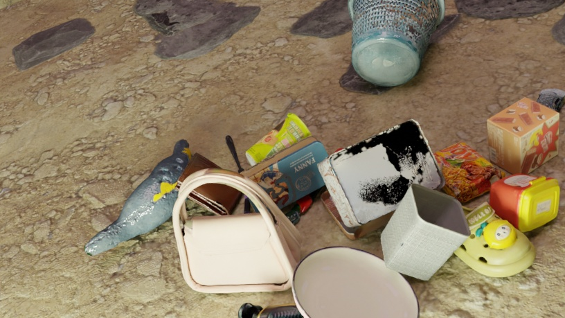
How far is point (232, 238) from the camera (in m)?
0.97
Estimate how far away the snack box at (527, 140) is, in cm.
111.8
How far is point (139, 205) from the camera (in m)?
1.22
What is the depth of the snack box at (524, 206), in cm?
101.1
